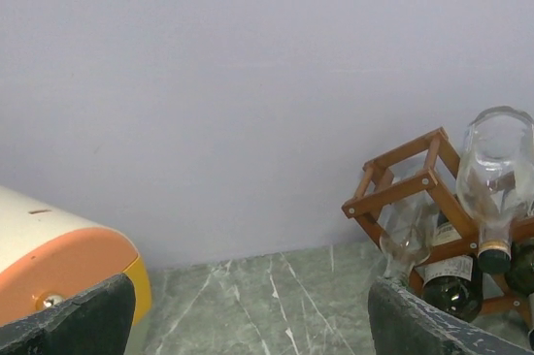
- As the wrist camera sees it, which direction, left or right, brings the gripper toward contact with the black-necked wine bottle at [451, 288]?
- Right.
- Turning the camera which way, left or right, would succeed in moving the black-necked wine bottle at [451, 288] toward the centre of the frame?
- Right.
